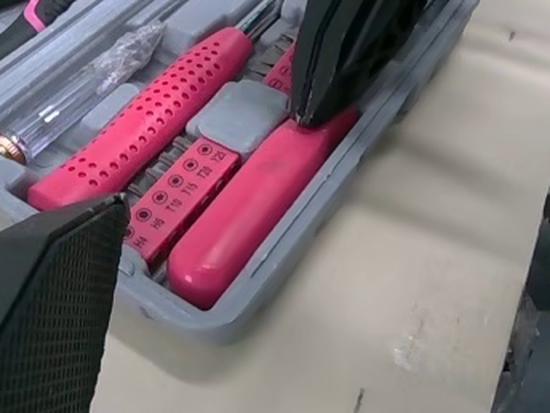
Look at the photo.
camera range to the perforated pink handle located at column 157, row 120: 21.1 cm
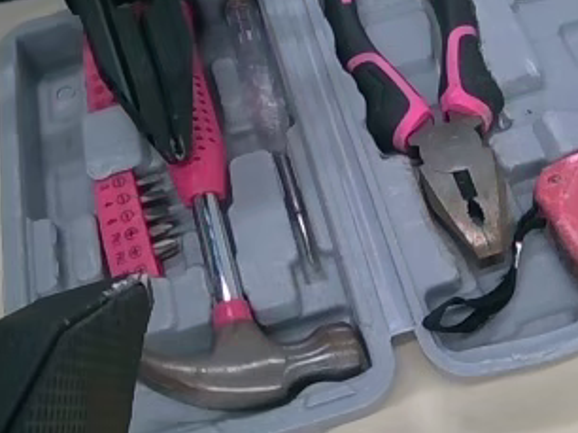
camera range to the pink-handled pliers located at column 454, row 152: 25.5 cm
